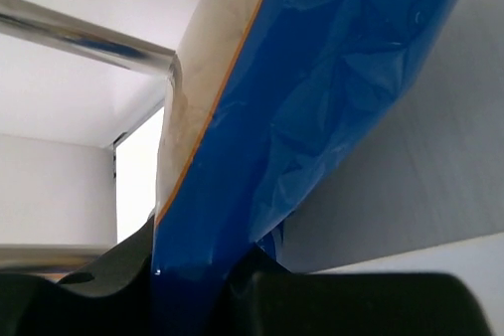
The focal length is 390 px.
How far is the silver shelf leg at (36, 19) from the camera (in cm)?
25.3
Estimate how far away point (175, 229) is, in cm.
7.4
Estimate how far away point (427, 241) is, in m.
0.155
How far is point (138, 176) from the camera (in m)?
0.522
